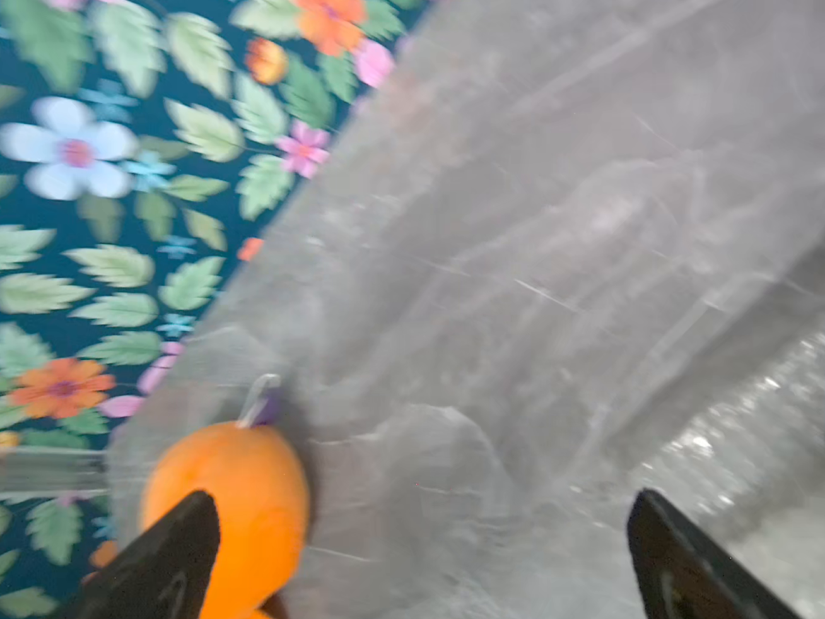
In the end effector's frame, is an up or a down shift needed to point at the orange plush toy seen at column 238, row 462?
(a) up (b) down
(b)
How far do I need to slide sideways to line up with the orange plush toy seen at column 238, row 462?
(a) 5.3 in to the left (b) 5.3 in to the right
(a)
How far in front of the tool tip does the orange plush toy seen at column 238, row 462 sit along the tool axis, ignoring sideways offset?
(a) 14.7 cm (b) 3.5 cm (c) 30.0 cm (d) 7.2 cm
(a)
